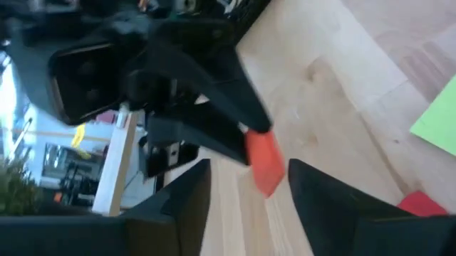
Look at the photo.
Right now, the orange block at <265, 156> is 1.1cm from the gripper tips.
